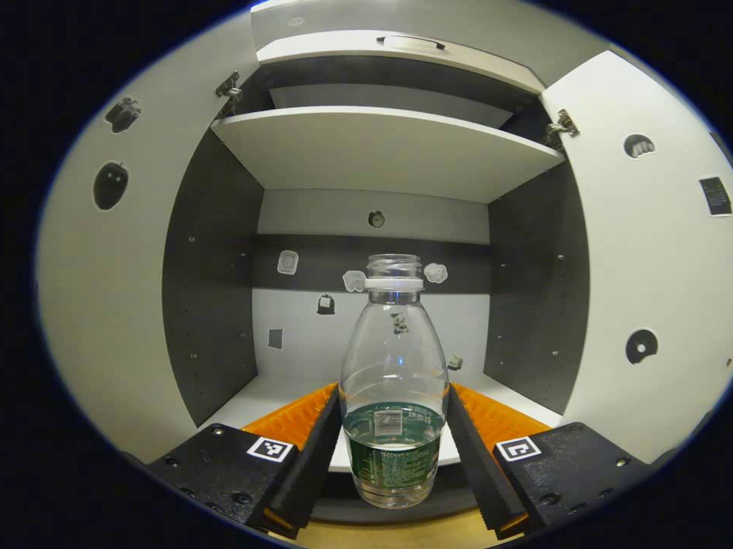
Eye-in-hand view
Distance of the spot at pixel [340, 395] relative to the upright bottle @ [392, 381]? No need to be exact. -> 4 centimeters
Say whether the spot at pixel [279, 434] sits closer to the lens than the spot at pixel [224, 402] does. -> Yes
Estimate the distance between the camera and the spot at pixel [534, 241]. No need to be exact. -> 33 centimeters
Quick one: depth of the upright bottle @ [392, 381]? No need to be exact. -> 11 centimeters
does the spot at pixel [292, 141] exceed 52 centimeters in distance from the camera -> No
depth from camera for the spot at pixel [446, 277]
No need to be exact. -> 47 centimeters
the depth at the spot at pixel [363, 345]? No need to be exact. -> 12 centimeters
